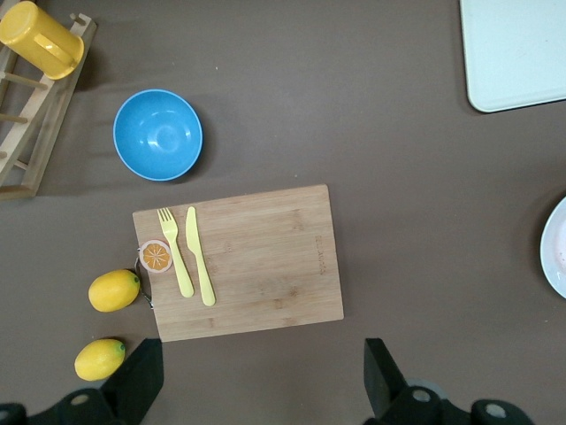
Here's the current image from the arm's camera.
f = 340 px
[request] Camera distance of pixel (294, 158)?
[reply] 56.8 centimetres
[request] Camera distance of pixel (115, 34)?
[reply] 53.9 centimetres
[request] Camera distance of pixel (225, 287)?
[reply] 59.0 centimetres
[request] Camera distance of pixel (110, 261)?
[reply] 59.7 centimetres
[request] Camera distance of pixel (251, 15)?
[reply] 53.4 centimetres
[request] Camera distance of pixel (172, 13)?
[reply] 53.4 centimetres
